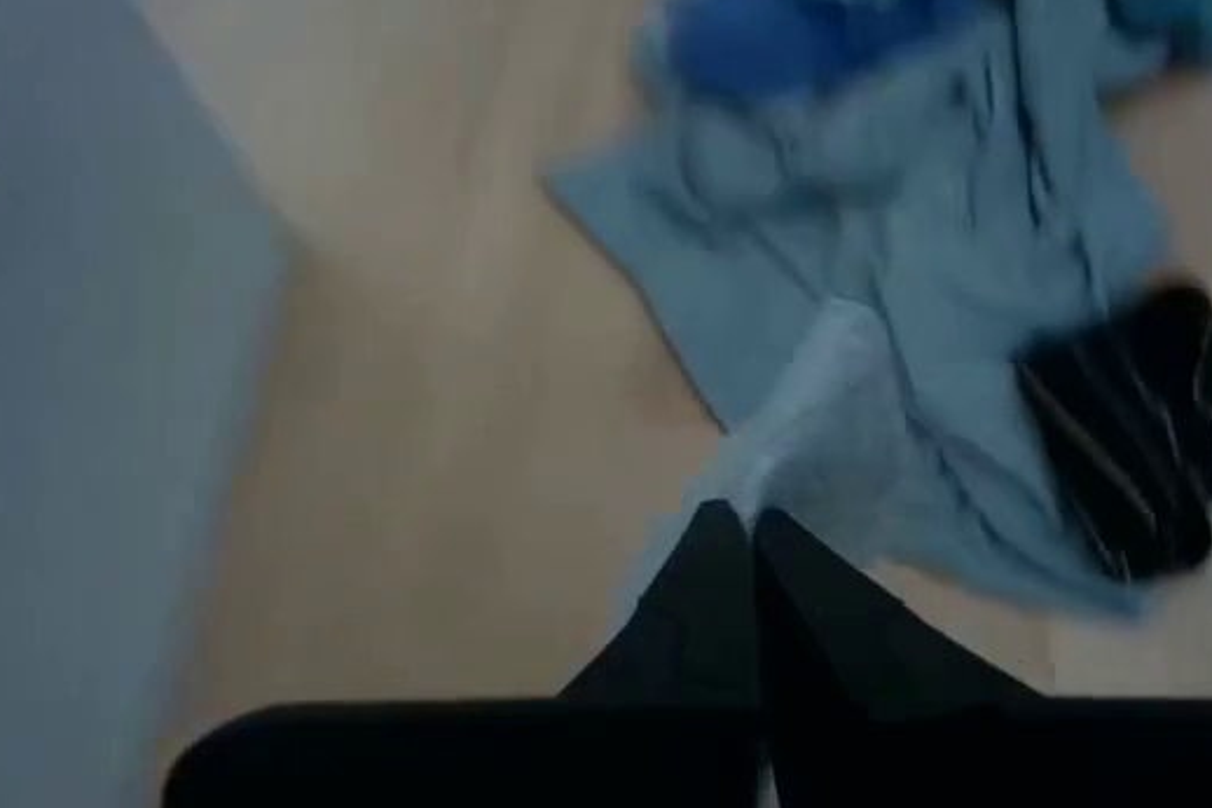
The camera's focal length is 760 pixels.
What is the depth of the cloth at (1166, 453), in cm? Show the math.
Actual size ≈ 9.3 cm
Edges: (1107, 321), (1210, 549)
Size in the image = √((1210 − 1107)² + (549 − 321)²) = 250 px
Depth = focal length × actual size ÷ size in the image = 760 × 9.3 ÷ 250 = 28.3 cm
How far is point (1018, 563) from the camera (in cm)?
29.0
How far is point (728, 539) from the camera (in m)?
0.094
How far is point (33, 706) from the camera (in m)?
0.221
